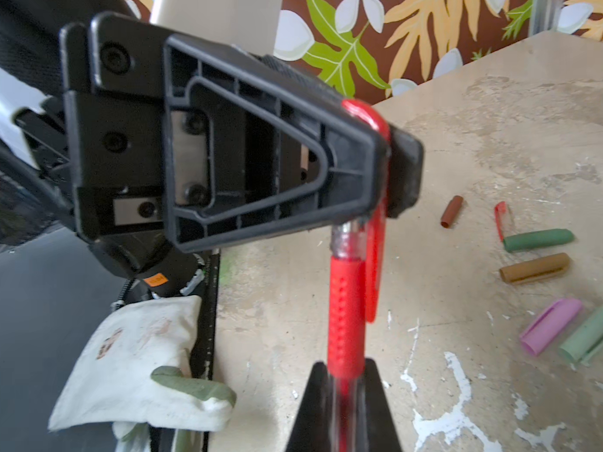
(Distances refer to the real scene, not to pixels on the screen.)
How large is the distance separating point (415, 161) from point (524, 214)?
31.3 cm

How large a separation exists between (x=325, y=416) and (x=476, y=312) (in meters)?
0.24

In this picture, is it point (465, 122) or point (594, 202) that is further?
point (465, 122)

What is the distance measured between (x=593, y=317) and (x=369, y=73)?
524mm

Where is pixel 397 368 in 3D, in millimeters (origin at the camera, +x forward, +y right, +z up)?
(250, 84, -114)

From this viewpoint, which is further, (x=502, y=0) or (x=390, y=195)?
(x=502, y=0)

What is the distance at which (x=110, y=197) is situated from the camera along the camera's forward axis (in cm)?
10.9

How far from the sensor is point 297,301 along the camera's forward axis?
0.34m

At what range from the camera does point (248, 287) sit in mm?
380

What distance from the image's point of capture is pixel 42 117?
8.01 inches

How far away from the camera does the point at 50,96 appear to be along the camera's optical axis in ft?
0.65

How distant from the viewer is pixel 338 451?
76 millimetres

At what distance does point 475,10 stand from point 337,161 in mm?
693

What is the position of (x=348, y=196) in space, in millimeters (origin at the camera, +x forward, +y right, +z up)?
(65, 11, 6)

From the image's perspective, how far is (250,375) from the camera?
30.3 cm

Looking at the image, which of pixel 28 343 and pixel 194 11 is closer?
pixel 194 11

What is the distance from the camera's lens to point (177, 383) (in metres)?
0.26
